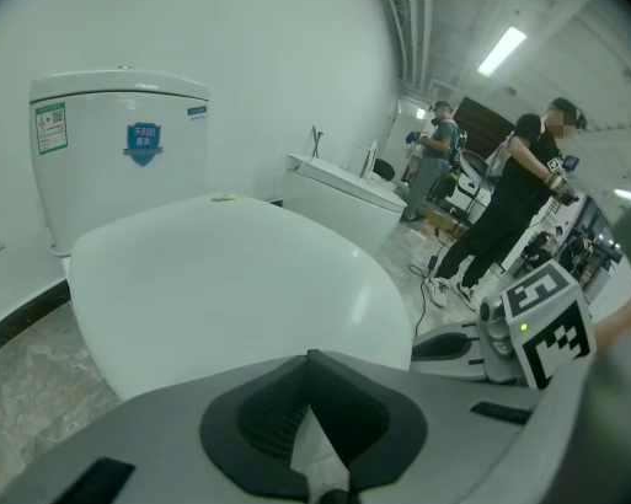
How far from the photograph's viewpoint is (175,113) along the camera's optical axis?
24.4cm

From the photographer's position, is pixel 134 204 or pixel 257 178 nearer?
pixel 134 204

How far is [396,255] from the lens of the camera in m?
1.521

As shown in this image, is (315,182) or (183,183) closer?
(183,183)

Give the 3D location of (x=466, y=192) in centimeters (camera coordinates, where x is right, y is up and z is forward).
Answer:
(347.2, 141.3, 358.9)

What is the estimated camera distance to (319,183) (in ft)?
2.938

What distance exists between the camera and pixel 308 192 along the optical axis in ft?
3.088

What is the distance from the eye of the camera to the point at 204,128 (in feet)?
1.063

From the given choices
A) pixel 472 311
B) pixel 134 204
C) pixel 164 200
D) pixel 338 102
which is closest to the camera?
pixel 134 204

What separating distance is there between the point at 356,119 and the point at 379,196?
1.880 meters

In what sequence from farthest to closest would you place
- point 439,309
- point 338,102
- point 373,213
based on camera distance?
point 338,102 → point 439,309 → point 373,213

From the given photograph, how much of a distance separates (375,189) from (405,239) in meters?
1.260

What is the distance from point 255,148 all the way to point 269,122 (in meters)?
0.185

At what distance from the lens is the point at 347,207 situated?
2.886 feet

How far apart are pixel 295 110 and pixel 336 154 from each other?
1019 millimetres

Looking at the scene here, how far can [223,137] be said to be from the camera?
0.761 m

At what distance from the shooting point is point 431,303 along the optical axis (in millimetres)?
1096

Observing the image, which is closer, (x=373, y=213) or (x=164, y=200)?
(x=164, y=200)

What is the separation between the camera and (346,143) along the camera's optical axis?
214.3 cm

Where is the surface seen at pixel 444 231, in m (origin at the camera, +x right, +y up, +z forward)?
(2.551, 0.430, 3.311)

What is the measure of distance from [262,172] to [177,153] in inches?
36.32

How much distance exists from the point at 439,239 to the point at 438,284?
1.840 meters

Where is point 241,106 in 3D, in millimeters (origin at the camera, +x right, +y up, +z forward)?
(-348, 723, 751)
